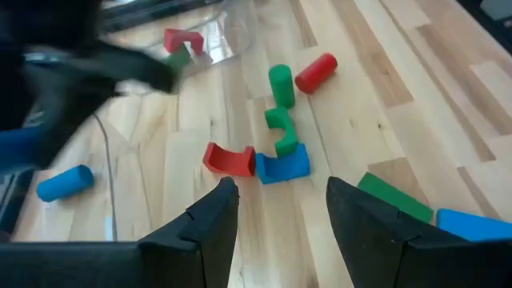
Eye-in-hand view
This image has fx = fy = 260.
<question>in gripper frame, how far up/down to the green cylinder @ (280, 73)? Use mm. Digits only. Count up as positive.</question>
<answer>31</answer>
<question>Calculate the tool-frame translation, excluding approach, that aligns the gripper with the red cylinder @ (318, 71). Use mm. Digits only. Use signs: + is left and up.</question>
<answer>-74, 30</answer>
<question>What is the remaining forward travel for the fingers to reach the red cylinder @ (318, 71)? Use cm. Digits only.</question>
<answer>28.6</answer>
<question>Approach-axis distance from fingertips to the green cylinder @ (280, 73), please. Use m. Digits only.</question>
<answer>0.247</answer>
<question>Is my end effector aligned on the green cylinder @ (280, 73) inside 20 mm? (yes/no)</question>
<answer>No.</answer>
